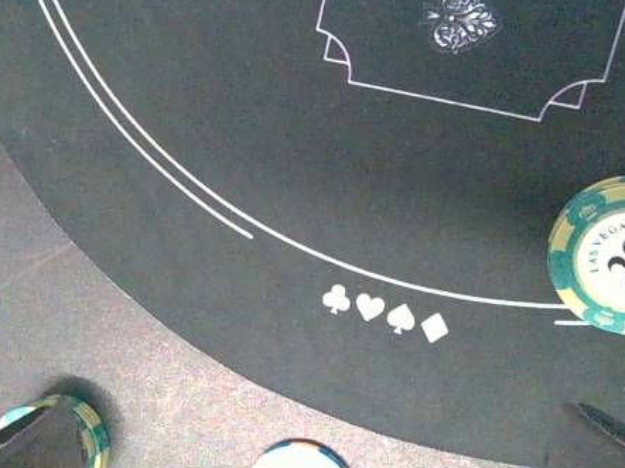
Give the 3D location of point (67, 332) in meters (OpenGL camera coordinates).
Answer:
(-0.096, -0.039, -0.214)

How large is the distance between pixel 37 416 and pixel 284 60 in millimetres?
134

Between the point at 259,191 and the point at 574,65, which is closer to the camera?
the point at 574,65

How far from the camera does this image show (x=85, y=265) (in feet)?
0.68

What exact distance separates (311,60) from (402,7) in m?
0.03

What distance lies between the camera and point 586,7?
157 millimetres

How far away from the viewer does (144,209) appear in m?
0.20

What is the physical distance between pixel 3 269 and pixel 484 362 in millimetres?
186

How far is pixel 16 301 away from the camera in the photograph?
219 mm

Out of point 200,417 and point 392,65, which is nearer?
point 392,65

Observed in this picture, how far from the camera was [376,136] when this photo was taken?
0.575ft

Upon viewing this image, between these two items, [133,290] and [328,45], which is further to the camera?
[133,290]

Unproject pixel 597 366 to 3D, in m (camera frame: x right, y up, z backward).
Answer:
(0.084, -0.039, -0.164)

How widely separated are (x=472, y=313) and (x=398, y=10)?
0.10 m

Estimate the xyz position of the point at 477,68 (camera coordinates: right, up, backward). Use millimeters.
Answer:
(49, 49, -166)

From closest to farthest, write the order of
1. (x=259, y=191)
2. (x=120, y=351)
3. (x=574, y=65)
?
1. (x=574, y=65)
2. (x=259, y=191)
3. (x=120, y=351)

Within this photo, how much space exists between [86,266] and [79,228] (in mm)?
15

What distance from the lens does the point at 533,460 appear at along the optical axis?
0.560 ft

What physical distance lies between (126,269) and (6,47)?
0.322 feet

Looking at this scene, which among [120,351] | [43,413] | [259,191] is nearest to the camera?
[43,413]

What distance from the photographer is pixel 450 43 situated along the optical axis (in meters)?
0.17

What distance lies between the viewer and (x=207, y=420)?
201 millimetres

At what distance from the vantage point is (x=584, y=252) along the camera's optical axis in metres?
0.15
